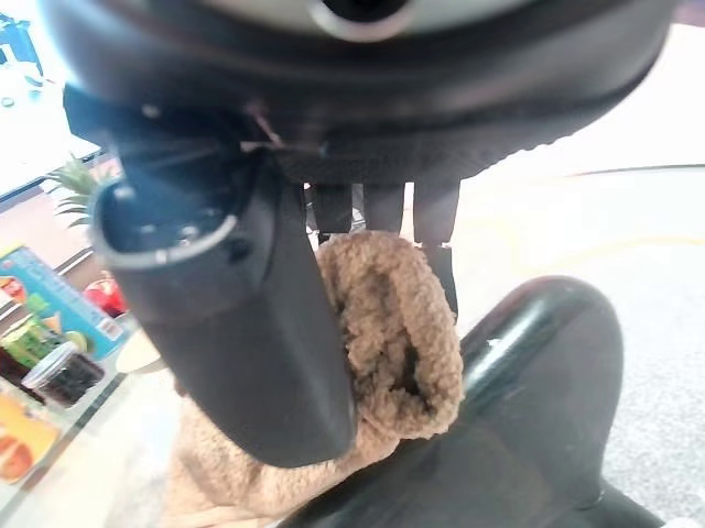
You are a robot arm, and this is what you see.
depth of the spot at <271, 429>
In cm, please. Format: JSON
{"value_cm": 7}
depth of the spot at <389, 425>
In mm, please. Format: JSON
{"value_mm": 76}
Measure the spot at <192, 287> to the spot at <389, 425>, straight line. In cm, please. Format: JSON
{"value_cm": 5}
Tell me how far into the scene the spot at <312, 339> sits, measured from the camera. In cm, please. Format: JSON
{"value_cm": 7}
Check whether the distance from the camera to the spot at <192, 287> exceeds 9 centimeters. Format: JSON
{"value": false}
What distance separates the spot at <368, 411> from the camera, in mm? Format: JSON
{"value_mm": 77}
